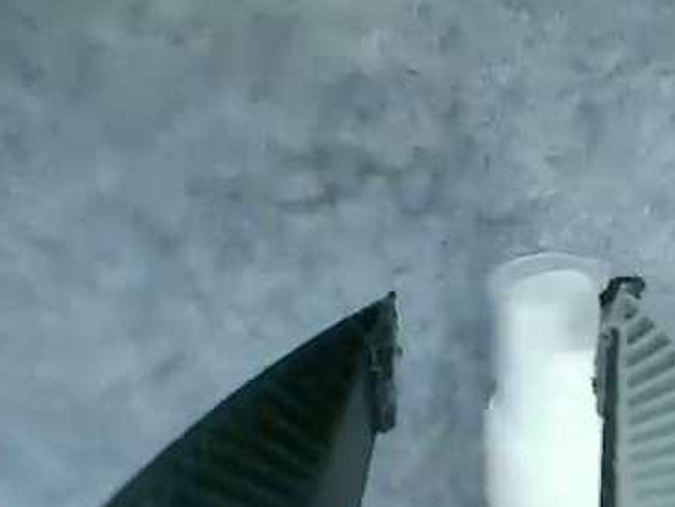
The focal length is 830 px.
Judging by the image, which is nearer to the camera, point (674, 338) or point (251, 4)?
point (674, 338)

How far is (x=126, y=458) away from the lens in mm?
171

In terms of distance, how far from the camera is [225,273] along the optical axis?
15.7 centimetres

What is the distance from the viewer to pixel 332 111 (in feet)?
0.474

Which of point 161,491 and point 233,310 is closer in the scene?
point 161,491

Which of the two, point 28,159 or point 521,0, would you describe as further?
point 28,159

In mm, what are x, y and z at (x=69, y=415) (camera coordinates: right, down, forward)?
(-52, 31, 172)

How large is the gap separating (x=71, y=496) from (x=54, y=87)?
8.1 centimetres

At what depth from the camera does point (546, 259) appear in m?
0.141

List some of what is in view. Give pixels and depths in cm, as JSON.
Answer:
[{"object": "grey carpet", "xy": [200, 37], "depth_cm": 14.7}]

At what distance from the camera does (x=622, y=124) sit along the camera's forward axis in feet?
0.435

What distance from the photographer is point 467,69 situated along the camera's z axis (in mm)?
137

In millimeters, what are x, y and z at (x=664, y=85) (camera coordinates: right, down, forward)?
(53, -27, 130)

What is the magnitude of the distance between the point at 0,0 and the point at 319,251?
0.073 metres

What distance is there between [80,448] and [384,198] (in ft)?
0.264

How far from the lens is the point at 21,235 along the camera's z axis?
0.165m

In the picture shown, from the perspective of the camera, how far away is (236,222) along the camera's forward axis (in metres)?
0.154

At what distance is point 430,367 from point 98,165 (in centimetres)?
7.1
